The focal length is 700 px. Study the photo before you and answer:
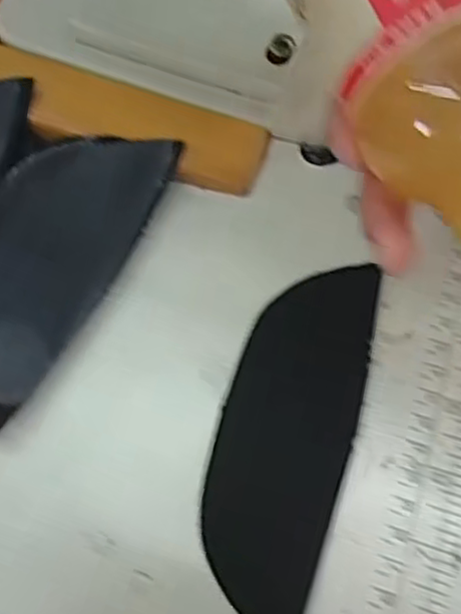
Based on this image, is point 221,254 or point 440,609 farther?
point 221,254

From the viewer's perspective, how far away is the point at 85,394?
0.839 feet

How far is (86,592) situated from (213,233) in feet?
0.466

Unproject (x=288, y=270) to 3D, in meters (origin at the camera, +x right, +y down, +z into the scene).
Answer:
(0.023, -0.014, 0.278)

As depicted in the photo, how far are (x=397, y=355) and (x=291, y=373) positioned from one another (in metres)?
0.040

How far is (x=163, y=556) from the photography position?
238 millimetres

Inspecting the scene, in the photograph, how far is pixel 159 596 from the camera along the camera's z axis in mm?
232

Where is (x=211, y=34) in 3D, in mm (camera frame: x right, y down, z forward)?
(-8, -121, 306)

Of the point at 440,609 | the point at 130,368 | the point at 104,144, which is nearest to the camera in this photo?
the point at 440,609

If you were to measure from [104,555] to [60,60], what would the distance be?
8.21 inches

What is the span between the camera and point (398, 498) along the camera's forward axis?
24.2cm

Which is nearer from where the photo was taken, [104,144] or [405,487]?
[405,487]

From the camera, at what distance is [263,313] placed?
272 mm

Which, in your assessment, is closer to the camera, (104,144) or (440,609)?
(440,609)

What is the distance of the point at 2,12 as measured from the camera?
1.020 ft

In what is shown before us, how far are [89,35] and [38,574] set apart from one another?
22.3 centimetres

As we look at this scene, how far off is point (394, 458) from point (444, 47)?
0.452 feet

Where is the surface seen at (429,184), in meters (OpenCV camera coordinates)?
(0.055, -0.034, 0.195)

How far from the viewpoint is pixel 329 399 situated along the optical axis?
0.255 m

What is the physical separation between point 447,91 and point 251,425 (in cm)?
13.2

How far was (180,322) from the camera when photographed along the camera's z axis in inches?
10.59

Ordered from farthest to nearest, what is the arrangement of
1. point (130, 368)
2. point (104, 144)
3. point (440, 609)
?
1. point (104, 144)
2. point (130, 368)
3. point (440, 609)

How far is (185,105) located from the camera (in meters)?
0.303
